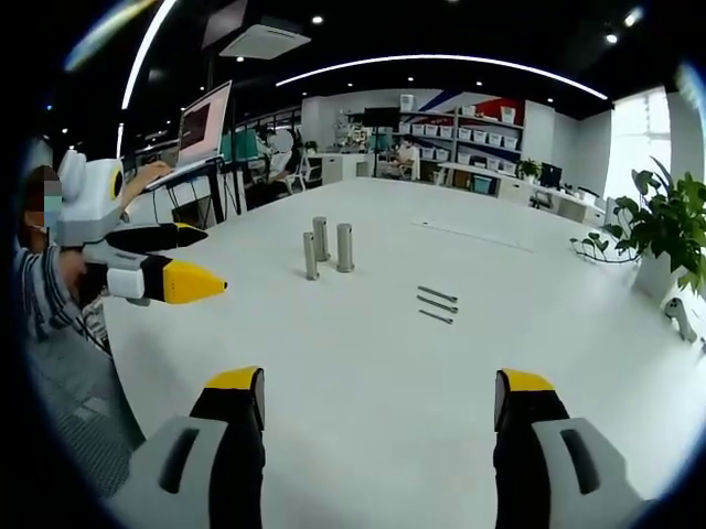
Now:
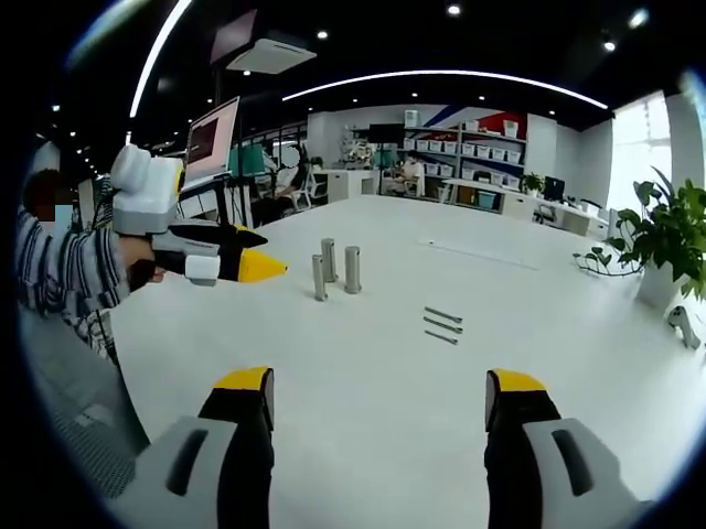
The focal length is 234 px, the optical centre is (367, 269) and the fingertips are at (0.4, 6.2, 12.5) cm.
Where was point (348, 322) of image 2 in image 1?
[339, 301]
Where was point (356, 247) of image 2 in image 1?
[348, 224]
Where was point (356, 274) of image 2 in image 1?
[349, 253]
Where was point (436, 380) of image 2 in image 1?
[430, 362]
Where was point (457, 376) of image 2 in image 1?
[452, 358]
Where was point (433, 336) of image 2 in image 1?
[428, 315]
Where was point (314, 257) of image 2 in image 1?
[306, 235]
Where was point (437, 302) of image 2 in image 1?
[431, 281]
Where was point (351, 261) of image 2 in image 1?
[343, 239]
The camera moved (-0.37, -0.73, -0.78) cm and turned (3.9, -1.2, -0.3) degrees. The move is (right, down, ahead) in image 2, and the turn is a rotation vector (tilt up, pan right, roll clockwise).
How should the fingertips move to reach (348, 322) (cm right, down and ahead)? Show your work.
Match in image 1: (339, 301)
Lens distortion: small
With the camera's turn undone = (339, 301) rotated by (-3.9, 1.2, 0.3) degrees = (343, 317)
Shift in x = 343 - 348 = -5 px, too small to triangulate
Depth by eye ≈ 27.0 cm
Right of the camera ≈ -2.3 cm
Down from the camera ≈ 6.3 cm
Offset = (right, down, depth) - fingertips = (-2.3, 6.3, 27.0) - (0.4, 6.2, 12.5) = (-2.7, 0.1, 14.5) cm
Is that point where the fingertips would close? no
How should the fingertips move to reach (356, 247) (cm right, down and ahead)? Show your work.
Match in image 1: (348, 224)
Lens distortion: small
With the camera's turn undone = (348, 224) rotated by (-3.9, 1.2, 0.3) degrees = (353, 240)
Shift in y = 240 - 247 = -7 px, too small to triangulate
Depth by eye ≈ 31.2 cm
Right of the camera = (x - centre x) · depth / focal length = (356 - 367) · 31.2 / 234 = -1.5 cm
Down from the camera = (y - centre y) · depth / focal length = (247 - 269) · 31.2 / 234 = -2.9 cm
Offset = (right, down, depth) - fingertips = (-1.5, -2.9, 31.2) - (0.4, 6.2, 12.5) = (-1.9, -9.1, 18.7) cm
Is that point where the fingertips would close? no
